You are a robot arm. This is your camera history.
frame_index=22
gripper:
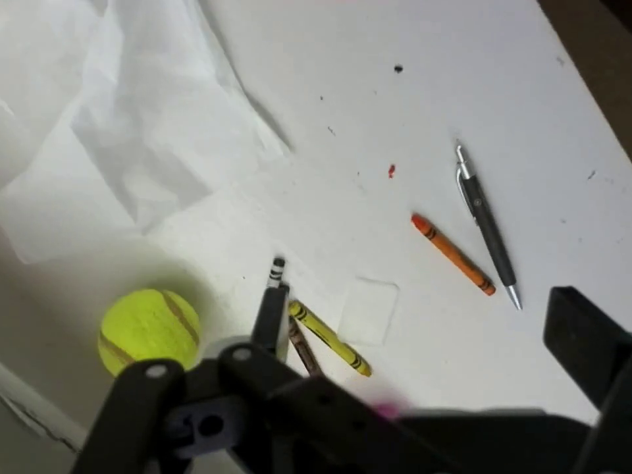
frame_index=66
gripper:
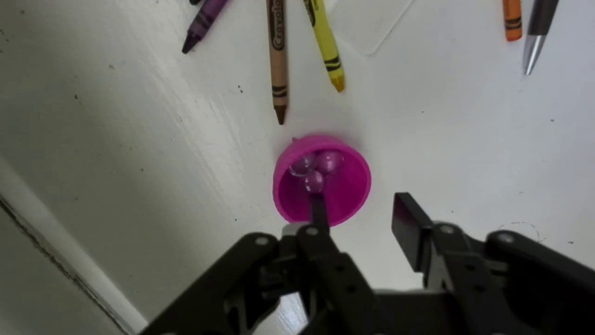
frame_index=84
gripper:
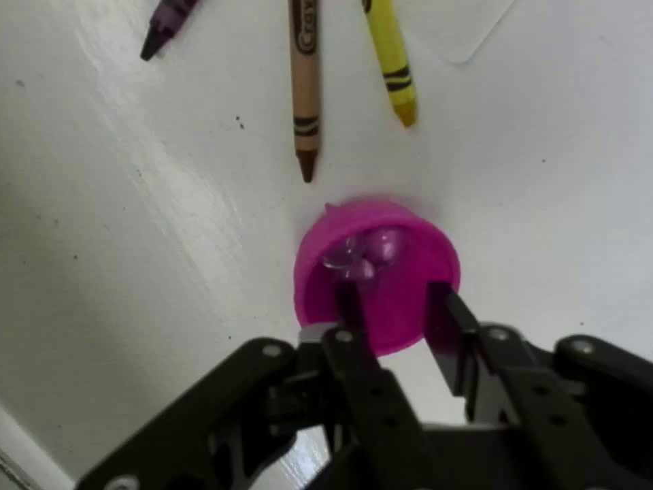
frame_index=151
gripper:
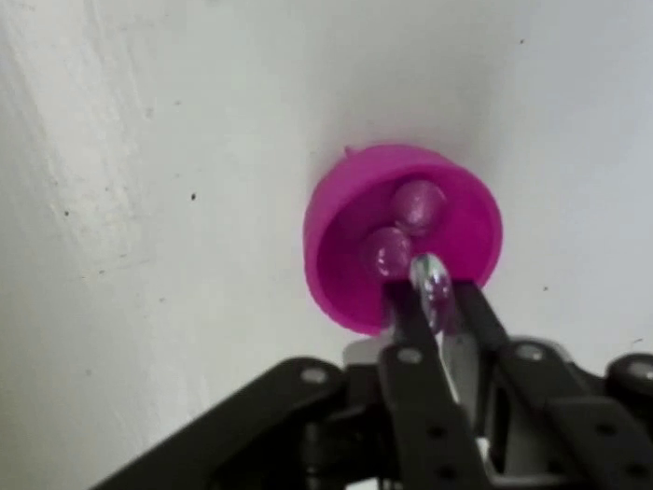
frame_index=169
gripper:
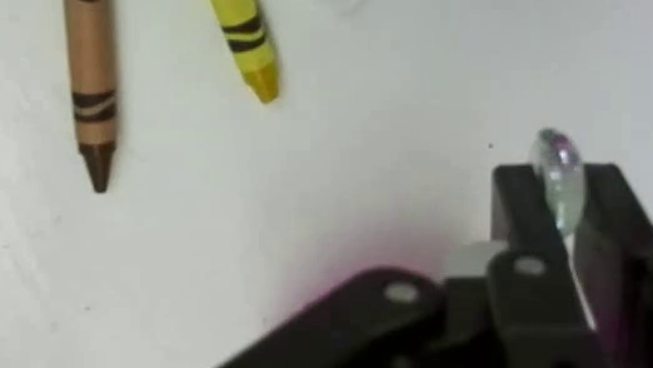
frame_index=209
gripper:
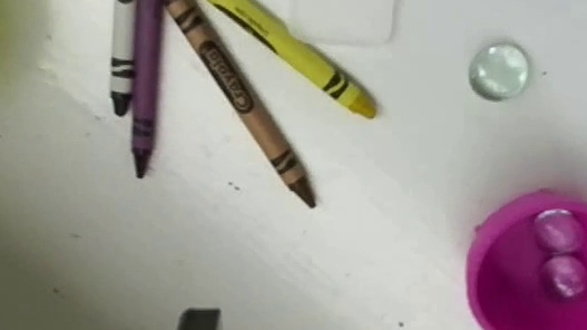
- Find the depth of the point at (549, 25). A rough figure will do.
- Roughly 11 inches.
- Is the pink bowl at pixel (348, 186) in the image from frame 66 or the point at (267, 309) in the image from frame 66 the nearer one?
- The point at (267, 309) in the image from frame 66.
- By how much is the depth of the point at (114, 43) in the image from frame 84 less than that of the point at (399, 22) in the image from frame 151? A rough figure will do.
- 2 inches.
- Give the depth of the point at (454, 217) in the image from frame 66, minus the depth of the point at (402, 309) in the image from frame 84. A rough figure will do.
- 3 inches.
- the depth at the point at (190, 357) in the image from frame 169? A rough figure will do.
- Roughly 9 inches.
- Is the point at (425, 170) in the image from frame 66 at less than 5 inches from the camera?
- No.
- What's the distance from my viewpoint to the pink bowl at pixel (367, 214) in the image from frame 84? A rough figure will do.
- Roughly 7 inches.
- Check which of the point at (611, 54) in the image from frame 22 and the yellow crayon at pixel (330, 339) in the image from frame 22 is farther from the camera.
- The point at (611, 54) in the image from frame 22.
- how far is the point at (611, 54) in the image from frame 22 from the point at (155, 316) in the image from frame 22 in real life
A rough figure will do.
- Roughly 47 inches.
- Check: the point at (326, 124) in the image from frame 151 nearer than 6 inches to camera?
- No.
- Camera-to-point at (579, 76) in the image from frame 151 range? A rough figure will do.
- Roughly 8 inches.
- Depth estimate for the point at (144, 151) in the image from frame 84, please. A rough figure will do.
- Roughly 6 inches.
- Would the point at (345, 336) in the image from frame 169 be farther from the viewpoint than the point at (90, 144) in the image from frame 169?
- No.
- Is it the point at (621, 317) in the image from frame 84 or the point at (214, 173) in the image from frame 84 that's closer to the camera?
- The point at (214, 173) in the image from frame 84.
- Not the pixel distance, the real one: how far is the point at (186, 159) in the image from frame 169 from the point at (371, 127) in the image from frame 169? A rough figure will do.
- Roughly 2 inches.
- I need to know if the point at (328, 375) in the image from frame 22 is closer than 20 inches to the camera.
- Yes.
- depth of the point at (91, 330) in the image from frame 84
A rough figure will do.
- Roughly 8 inches.
